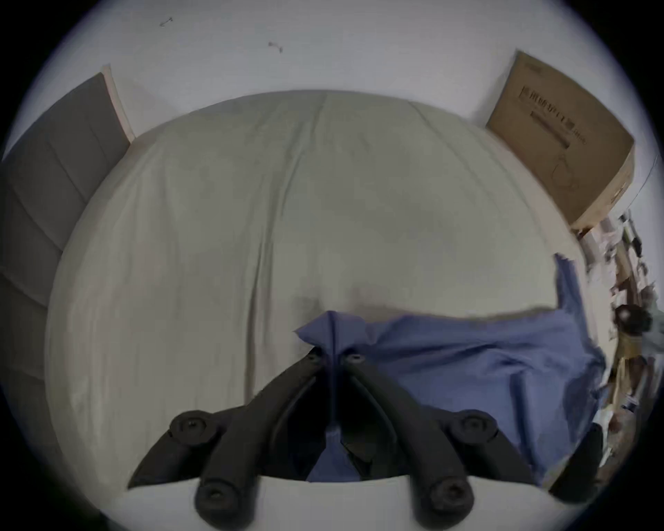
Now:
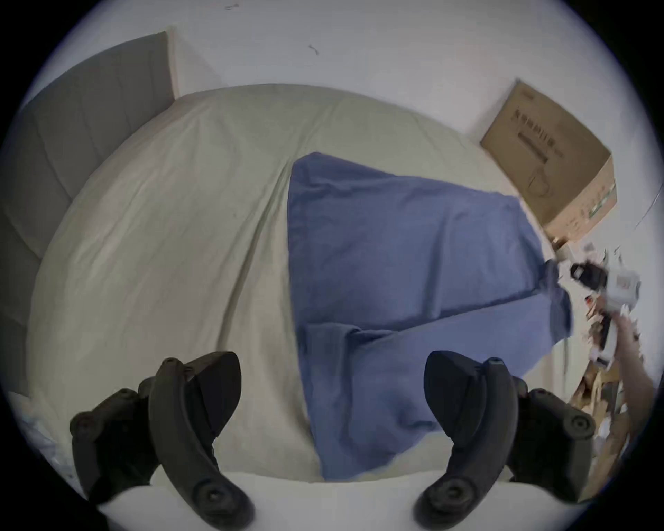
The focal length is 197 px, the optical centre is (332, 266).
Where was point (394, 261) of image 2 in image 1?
hidden
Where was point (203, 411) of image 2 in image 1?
on the gripper
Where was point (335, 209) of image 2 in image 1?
hidden
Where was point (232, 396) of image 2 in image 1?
on the gripper
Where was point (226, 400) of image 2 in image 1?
on the gripper
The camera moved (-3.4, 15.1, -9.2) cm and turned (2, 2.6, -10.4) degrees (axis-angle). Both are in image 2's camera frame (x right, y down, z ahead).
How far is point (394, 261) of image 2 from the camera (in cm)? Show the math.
Same point in image 1: hidden, so can't triangulate
Depth by eye ~ 21.1 cm
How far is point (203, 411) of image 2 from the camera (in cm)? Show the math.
Same point in image 1: it moves with the camera, so can't triangulate
Depth by eye ~ 4.9 cm
